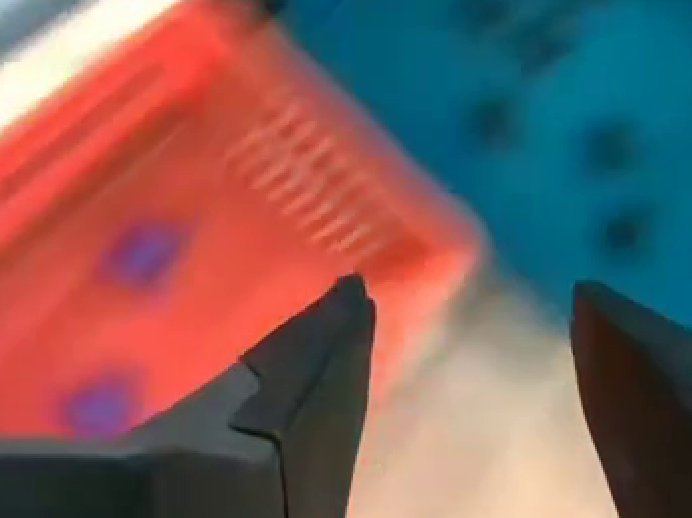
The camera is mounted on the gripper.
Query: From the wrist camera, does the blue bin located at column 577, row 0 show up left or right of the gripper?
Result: Right, no doubt.
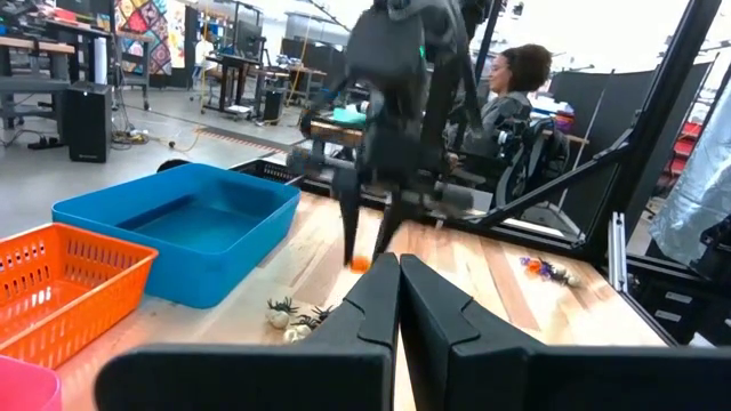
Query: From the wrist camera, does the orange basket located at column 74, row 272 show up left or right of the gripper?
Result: Left, no doubt.
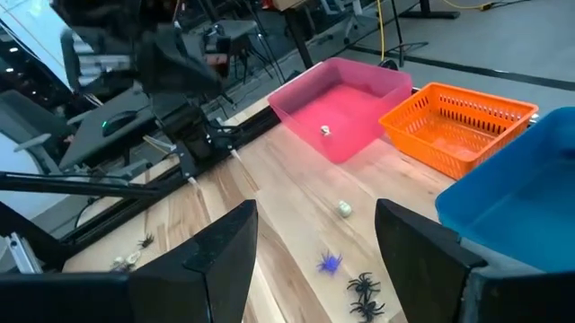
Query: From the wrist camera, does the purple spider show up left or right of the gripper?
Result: Right, no doubt.
